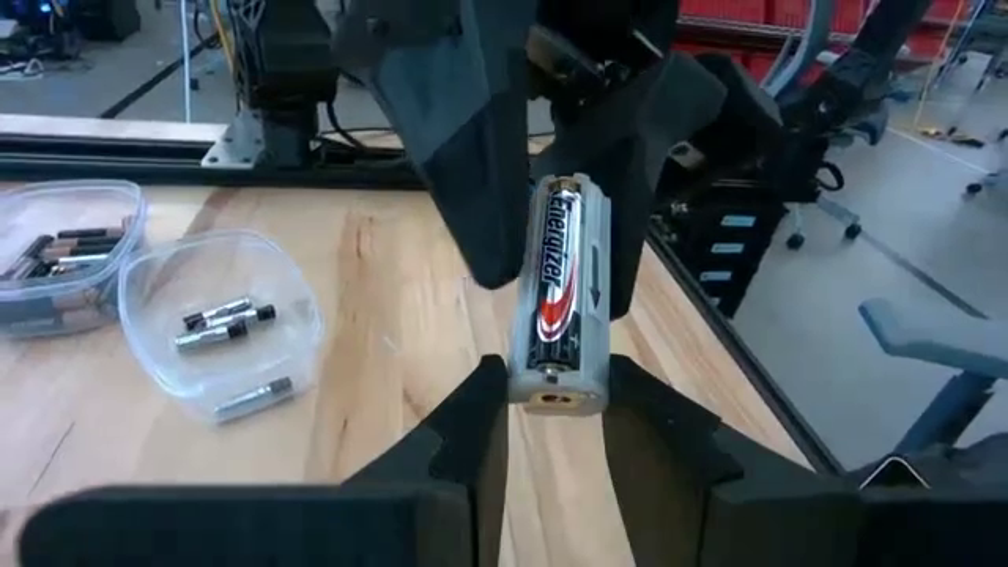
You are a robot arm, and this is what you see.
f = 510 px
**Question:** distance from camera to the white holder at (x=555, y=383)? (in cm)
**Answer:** It's 9.7 centimeters away.

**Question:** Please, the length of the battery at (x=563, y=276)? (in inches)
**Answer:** Maybe 2.2 inches.

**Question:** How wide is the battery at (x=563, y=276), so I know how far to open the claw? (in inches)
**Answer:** Just about 0.8 inches.

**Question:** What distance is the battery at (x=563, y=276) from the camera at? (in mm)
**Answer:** 108 millimeters or so.

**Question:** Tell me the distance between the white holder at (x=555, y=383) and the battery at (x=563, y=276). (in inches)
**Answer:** Just about 0.9 inches.

